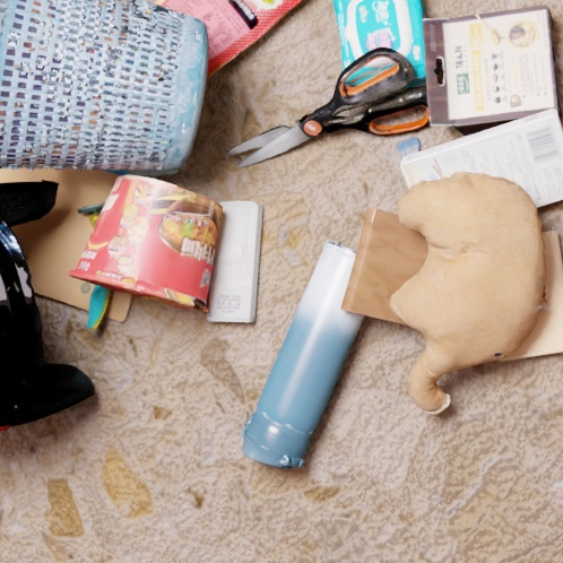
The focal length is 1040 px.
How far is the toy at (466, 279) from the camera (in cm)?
94.4
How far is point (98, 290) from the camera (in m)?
1.062
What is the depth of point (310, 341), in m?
0.961
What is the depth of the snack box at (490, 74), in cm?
102.5
